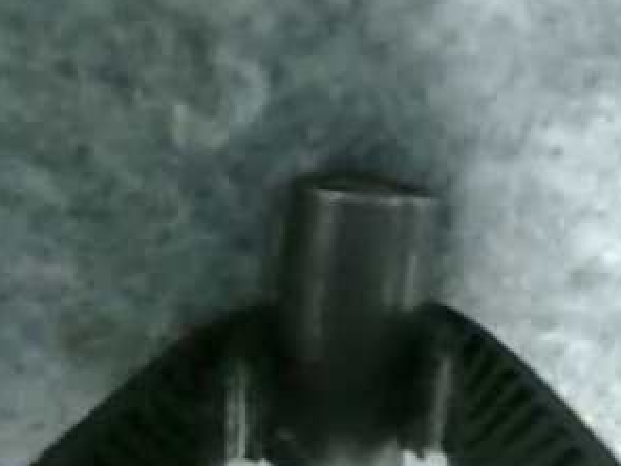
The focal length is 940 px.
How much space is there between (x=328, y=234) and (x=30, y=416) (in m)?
0.044

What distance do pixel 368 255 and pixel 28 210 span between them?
0.041 meters

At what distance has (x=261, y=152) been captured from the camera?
0.379ft

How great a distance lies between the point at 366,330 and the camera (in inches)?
4.23

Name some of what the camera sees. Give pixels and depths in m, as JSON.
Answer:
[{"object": "sleeve", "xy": [353, 250], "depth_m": 0.105}]

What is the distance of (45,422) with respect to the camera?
0.120 metres

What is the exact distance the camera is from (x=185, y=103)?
11.3 centimetres

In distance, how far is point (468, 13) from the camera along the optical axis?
0.376 ft

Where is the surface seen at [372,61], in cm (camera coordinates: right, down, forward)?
(0.8, -2.1, 11.5)

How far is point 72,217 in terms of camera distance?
0.377 ft

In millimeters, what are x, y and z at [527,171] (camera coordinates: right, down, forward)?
(28, -8, 119)

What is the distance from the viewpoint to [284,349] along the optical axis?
0.111 m

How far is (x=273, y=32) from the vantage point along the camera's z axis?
0.113m

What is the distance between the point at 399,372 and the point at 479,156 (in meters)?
0.029
